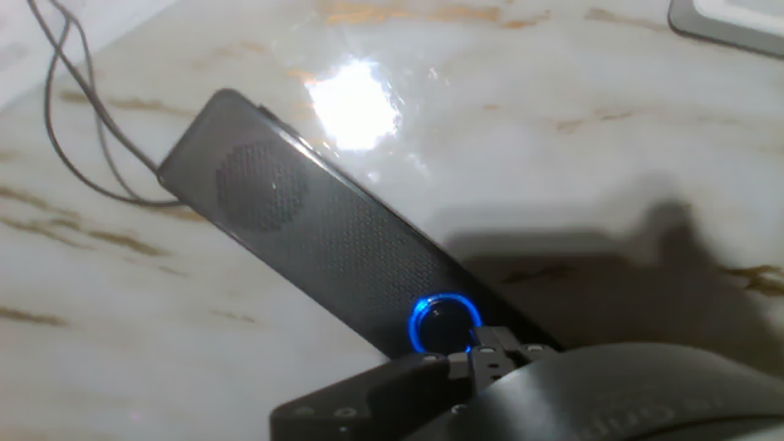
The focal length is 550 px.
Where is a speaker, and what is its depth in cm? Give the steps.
Location: (243, 170)
Edge pixels: (321, 305), (392, 211)
Size in the image = sqrt((392 - 321)^2 + (305 - 211)^2) = 118 px
Real size ≈ 5.9 cm
Distance from the camera = focal length * real size / size in the image = 550 * 5.9 / 118 = 27.5 cm
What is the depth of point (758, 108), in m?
0.318
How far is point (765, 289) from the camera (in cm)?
32.9
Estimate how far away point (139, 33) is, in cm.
32.0
